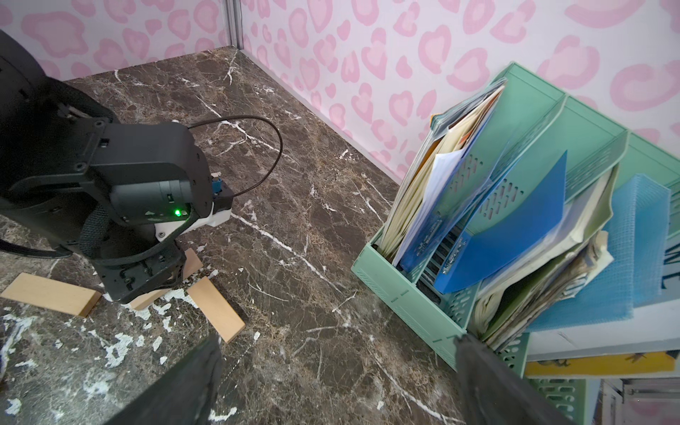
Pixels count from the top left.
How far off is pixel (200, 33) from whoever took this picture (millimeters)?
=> 631 millimeters from the camera.
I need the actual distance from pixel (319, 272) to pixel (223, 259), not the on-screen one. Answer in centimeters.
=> My estimate is 15.5 centimeters.
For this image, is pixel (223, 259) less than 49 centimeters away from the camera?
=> yes
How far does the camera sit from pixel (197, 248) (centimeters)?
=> 37.6 centimeters.
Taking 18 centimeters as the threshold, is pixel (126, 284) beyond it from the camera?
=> yes
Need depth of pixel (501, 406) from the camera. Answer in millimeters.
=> 70 millimeters or so.
